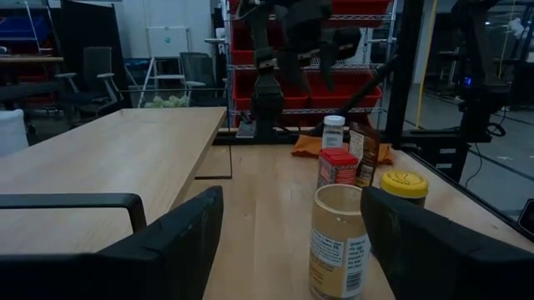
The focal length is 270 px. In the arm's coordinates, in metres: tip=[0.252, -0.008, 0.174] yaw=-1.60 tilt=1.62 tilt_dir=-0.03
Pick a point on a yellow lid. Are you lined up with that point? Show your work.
Yellow lid: at (403, 183)
Where the gripper would land if lowered vertically: (290, 276)
Error right in the picture ≈ 0.137 m
Error up in the picture ≈ 0.171 m
Picture right, in the arm's axes = (cos(yaw), sin(yaw)) = (cos(-1.60), sin(-1.60)) = (-0.029, -1.000)
Picture up, in the arm's axes = (-sin(yaw), cos(yaw)) = (1.000, -0.029)
Move = error right × picture right + error up × picture up = 0.137 × (-0.029, -1.000) + 0.171 × (1.000, -0.029) = (0.167, -0.142) m
Target = tip + move = (0.252, -0.008) + (0.167, -0.142) = (0.419, -0.150) m
Length of the move = √(0.167² + (-0.142)²) = 0.219 m
Lined up (within 0.02 m)? 0.219 ≥ 0.02, so no
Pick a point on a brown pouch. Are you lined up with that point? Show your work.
Brown pouch: at (364, 146)
Where the gripper would land if lowered vertically: (290, 276)
Error right in the picture ≈ 0.150 m
Error up in the picture ≈ 0.341 m
Picture right, in the arm's axes = (cos(yaw), sin(yaw)) = (cos(-1.60), sin(-1.60)) = (-0.029, -1.000)
Picture up, in the arm's axes = (-sin(yaw), cos(yaw)) = (1.000, -0.029)
Move = error right × picture right + error up × picture up = 0.150 × (-0.029, -1.000) + 0.341 × (1.000, -0.029) = (0.337, -0.160) m
Target = tip + move = (0.252, -0.008) + (0.337, -0.160) = (0.589, -0.168) m
Length of the move = √(0.337² + (-0.160)²) = 0.373 m
Lined up (within 0.02 m)? 0.373 ≥ 0.02, so no
